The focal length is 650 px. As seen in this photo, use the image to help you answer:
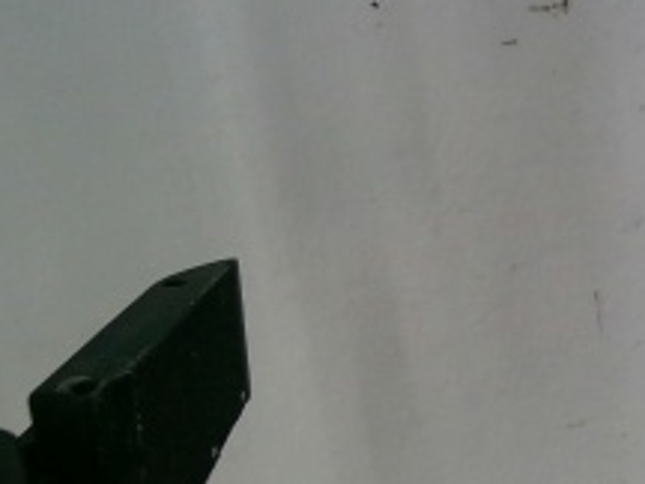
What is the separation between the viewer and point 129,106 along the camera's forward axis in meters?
0.190

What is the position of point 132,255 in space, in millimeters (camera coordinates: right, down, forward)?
(-52, 4, 196)

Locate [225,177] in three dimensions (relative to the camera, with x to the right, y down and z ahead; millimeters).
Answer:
(-27, -18, 193)

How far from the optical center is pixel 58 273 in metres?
0.196

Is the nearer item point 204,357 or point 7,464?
point 7,464

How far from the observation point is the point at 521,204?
0.194 metres

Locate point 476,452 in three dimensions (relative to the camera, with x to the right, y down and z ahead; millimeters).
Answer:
(50, 68, 204)

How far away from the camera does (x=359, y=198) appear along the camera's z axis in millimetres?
194

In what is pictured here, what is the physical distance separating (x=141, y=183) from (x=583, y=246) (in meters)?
0.133

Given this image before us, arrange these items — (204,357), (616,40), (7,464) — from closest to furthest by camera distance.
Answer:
(7,464) < (204,357) < (616,40)

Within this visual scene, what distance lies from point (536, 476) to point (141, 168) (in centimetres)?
15.5

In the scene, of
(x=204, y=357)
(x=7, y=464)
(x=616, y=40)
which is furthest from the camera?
(x=616, y=40)

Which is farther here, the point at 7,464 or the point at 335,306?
the point at 335,306

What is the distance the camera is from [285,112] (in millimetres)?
190

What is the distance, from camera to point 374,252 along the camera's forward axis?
19.6cm

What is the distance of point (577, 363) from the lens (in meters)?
0.200

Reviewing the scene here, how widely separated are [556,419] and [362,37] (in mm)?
135

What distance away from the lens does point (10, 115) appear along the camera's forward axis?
0.191 metres

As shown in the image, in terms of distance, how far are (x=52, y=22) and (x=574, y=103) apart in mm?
148

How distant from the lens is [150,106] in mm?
190

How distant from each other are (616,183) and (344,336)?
97 mm

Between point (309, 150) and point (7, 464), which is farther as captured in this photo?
point (309, 150)

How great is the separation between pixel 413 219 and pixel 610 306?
0.071 m
